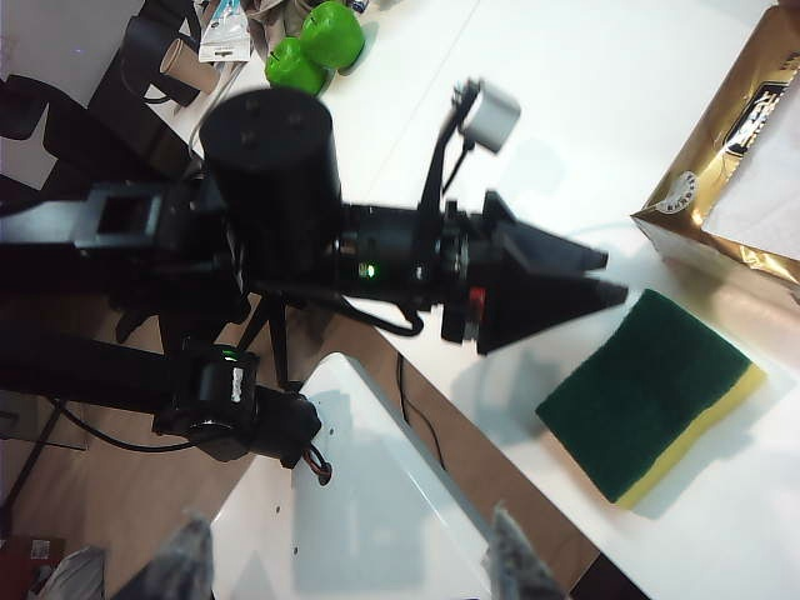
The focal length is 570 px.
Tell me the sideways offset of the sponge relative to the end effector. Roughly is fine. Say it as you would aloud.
One hundred forty-three millimetres right

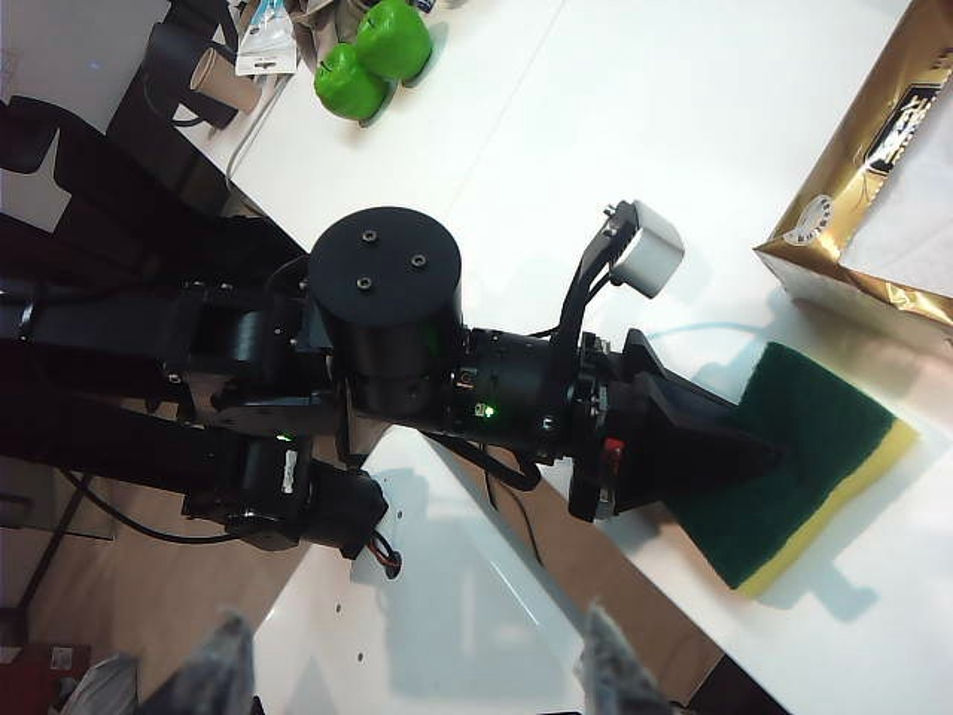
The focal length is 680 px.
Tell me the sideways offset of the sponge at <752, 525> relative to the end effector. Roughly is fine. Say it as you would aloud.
One hundred twenty-six millimetres right

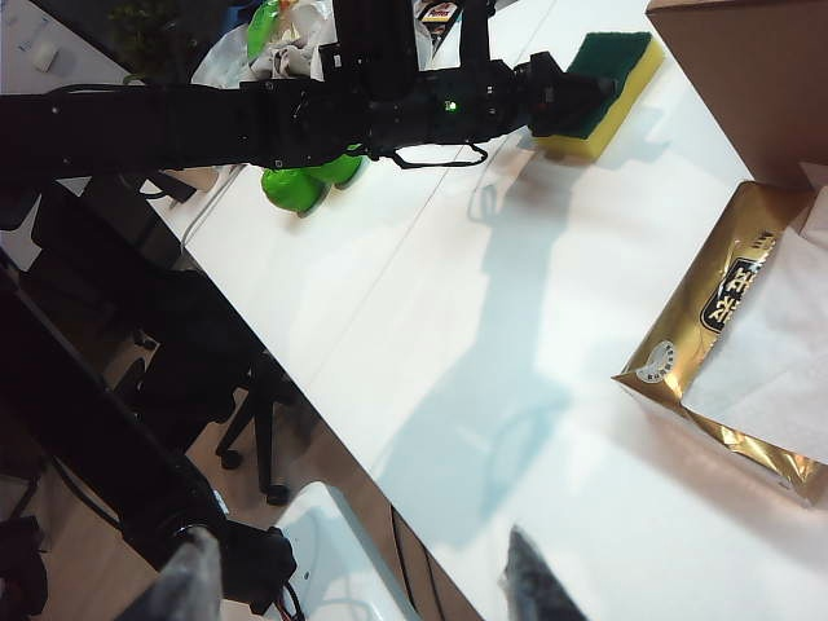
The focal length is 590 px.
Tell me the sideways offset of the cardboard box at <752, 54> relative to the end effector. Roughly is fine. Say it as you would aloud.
One hundred forty-three millimetres right

